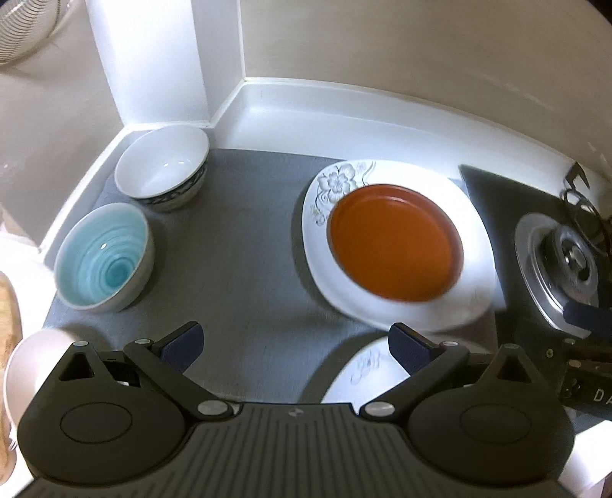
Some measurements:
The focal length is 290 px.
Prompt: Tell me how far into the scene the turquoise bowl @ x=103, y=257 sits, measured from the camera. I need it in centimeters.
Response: ~26.0 cm

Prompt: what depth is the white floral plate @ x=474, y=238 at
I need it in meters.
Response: ~0.272 m

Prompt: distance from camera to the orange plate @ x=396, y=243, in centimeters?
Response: ~28.6 cm

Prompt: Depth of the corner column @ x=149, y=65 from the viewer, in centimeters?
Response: ~25.1 cm

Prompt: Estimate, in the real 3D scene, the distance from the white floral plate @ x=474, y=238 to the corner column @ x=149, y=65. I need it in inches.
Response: ~16.9 in

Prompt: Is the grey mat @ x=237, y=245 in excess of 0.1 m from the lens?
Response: yes

